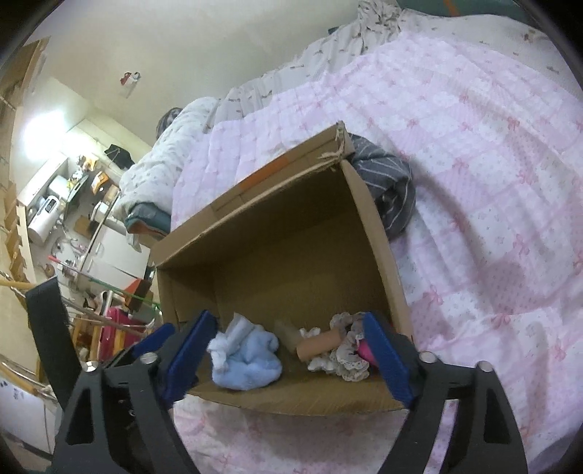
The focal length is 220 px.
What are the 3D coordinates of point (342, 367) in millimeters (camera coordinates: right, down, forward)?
(53, 116, 202)

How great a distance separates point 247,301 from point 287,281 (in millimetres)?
74

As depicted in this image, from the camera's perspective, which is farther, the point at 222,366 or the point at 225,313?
the point at 225,313

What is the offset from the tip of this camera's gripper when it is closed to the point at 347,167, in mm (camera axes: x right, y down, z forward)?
(39, -96, 16)

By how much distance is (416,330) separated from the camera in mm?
195

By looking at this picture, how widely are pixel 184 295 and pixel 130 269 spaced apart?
2591 mm

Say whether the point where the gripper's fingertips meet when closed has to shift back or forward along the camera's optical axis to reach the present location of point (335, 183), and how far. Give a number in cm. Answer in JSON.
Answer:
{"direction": "forward", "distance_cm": 4.7}

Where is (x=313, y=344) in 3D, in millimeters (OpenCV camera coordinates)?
(25, 96, 221)

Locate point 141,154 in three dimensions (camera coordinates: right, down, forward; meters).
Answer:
(-2.324, -1.536, 2.708)

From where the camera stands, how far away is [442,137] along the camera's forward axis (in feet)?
0.798

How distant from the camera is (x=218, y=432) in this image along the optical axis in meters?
0.263

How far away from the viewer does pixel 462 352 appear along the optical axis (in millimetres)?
144

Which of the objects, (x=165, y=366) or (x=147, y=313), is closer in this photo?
(x=165, y=366)

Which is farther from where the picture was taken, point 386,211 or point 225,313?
point 225,313

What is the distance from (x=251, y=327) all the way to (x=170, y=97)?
1721mm

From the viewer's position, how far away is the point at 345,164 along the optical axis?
0.479 ft

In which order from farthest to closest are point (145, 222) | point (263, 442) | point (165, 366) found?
point (145, 222), point (263, 442), point (165, 366)

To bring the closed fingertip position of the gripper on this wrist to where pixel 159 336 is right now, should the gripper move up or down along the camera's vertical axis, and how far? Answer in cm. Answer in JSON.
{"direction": "down", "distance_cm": 2.4}

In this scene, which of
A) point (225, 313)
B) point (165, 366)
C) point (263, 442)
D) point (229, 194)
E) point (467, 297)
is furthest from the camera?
point (229, 194)

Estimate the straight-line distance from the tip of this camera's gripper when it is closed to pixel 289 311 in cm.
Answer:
15.0

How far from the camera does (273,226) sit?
0.793 feet

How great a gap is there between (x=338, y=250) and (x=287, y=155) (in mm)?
181

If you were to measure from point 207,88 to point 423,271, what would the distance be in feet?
5.556

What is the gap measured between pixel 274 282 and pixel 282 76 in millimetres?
961

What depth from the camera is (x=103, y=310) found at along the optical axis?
1681mm

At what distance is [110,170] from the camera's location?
7.365ft

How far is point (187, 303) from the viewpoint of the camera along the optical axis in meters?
0.306
